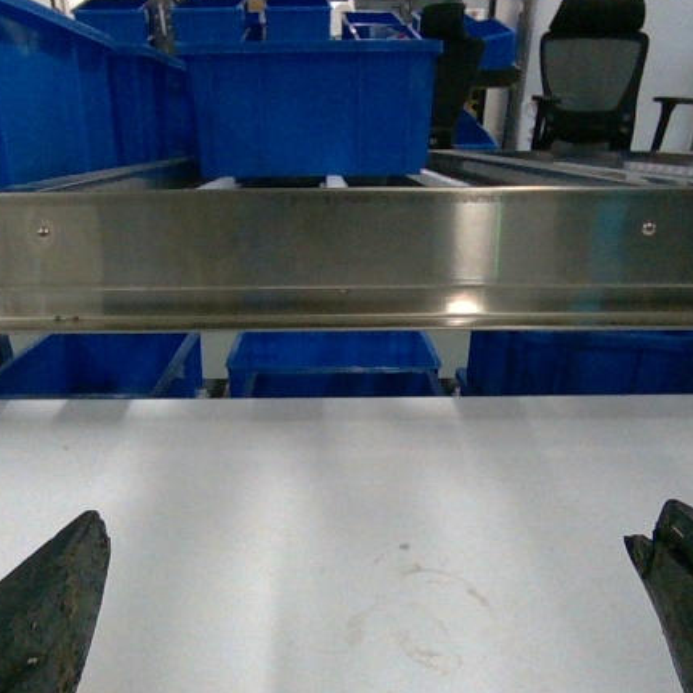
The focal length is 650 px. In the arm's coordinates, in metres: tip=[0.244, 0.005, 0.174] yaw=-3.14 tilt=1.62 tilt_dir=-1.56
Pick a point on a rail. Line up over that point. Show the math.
Rail: at (310, 254)
Spot straight below the gripper: below the image
Error right in the image ~ -0.018 m
Error up in the image ~ 0.365 m
Image right, in the arm's axes = (cos(yaw), sin(yaw)) = (cos(-3.14), sin(-3.14)) = (-1.000, -0.002)
Image up, in the arm's axes = (-sin(yaw), cos(yaw)) = (0.002, -1.000)
Move = error right * image right + error up * image up = -0.018 * (-1.000, -0.002) + 0.365 * (0.002, -1.000) = (0.019, -0.365) m
Goal = tip + move = (0.244, 0.005) + (0.019, -0.365) = (0.263, -0.360) m
Length of the move = sqrt(0.019**2 + (-0.365)**2) = 0.365 m
Lined up to begin with (within 0.02 m)? 0.365 >= 0.02, so no
